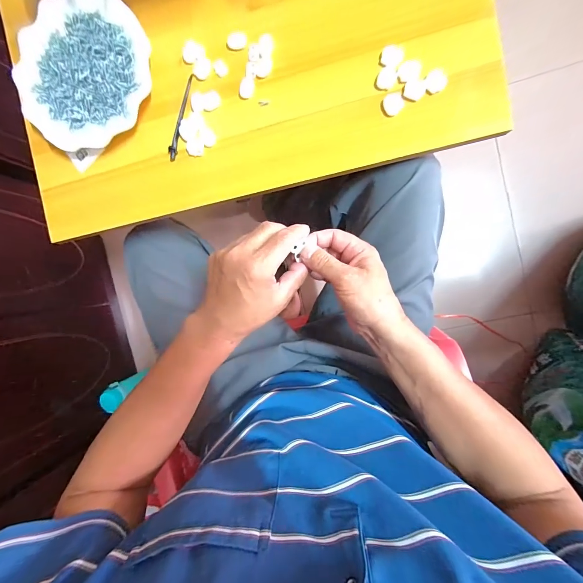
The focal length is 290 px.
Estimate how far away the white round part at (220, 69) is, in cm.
35.7
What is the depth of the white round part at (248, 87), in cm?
35.1
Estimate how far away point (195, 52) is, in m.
0.353
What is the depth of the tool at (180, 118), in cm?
36.7
